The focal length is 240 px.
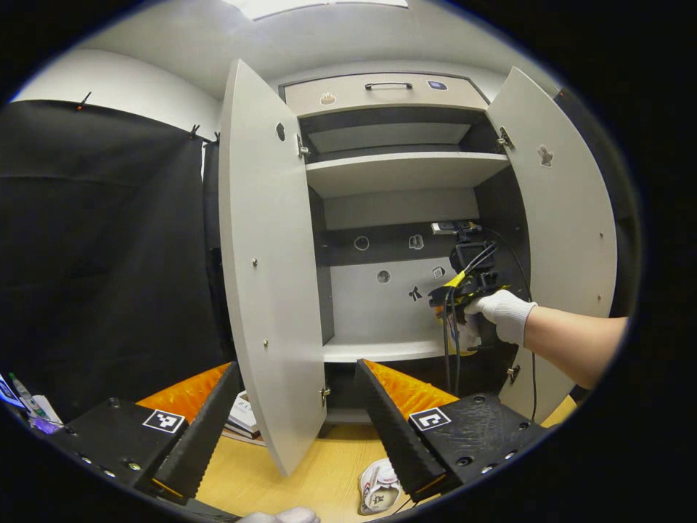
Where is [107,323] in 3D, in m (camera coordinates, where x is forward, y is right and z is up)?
(0.399, -0.730, -0.228)

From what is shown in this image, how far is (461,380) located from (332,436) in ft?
1.308

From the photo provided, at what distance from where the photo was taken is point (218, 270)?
0.903 metres

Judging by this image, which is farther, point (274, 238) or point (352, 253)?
point (352, 253)

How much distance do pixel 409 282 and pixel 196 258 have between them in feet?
2.678

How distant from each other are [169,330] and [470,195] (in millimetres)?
1165

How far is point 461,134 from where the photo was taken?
1.834ft

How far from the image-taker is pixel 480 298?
32.5 centimetres

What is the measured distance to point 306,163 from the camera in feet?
1.464

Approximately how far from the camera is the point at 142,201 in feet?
1.835

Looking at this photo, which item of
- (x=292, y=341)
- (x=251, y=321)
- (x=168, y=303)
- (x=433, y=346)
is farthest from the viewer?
(x=168, y=303)

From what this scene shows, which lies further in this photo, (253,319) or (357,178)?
(357,178)

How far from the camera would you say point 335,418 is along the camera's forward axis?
1.447 feet

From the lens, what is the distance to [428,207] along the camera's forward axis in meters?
0.659

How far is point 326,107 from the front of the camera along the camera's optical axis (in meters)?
0.428

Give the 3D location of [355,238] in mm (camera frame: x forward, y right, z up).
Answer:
(670, 21, 75)

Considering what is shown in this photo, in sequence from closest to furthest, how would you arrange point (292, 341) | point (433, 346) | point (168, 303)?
point (292, 341) → point (433, 346) → point (168, 303)

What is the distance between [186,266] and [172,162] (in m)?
0.520

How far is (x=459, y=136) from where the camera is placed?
57.4cm

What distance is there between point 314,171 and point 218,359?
94.8 cm

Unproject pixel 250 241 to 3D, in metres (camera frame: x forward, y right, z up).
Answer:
(0.211, -0.095, 0.023)

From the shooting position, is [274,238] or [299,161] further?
[299,161]

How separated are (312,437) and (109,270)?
79.1 cm
